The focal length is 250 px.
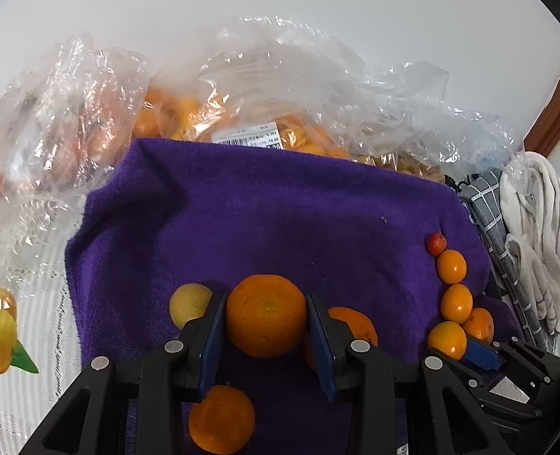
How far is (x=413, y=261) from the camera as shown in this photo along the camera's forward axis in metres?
0.205

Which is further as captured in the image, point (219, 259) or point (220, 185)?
point (220, 185)

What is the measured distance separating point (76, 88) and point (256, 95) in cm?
15.1

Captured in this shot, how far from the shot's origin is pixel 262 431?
101mm

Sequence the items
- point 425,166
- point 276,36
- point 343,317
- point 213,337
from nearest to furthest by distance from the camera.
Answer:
1. point 213,337
2. point 343,317
3. point 276,36
4. point 425,166

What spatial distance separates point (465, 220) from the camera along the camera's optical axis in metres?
0.228

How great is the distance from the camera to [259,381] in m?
0.119

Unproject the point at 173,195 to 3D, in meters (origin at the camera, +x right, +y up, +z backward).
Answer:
(-0.075, 0.023, -0.166)

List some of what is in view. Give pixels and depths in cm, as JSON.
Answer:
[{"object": "pale yellow fruit", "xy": [188, 304], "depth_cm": 11.4}, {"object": "rough-skinned mandarin", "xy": [265, 320], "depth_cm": 9.9}, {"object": "small mandarin", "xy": [221, 419], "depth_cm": 8.3}, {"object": "purple towel", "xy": [270, 212], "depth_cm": 19.2}]

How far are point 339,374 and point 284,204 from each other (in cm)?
14.6

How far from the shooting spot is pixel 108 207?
0.109 meters

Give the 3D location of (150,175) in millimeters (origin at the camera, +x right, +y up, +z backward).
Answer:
(-81, 33, -142)

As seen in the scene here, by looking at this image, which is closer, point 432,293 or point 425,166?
point 432,293

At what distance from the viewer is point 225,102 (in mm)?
181

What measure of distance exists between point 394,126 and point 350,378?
0.243 meters

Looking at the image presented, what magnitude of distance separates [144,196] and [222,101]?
0.332ft

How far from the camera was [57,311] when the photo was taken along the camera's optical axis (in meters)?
0.106

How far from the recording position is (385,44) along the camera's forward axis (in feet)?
0.684
